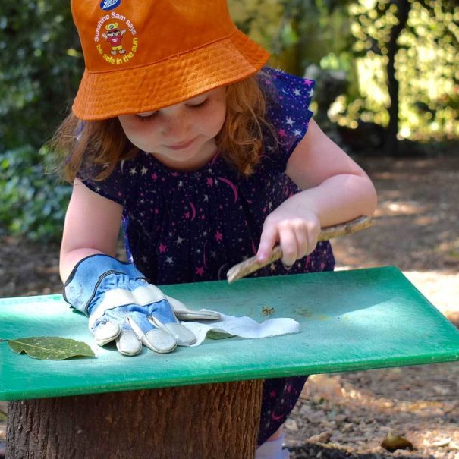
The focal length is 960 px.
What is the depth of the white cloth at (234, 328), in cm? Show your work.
Endpoints: (192, 332), (295, 320)
Actual size ~ 18.1 cm
Size in pixels = sqrt((295 - 192)**2 + (332 - 320)**2) = 104 px
Depth = focal length * actual size / size in pixels = 960 * 18.1 / 104 = 167.1 cm
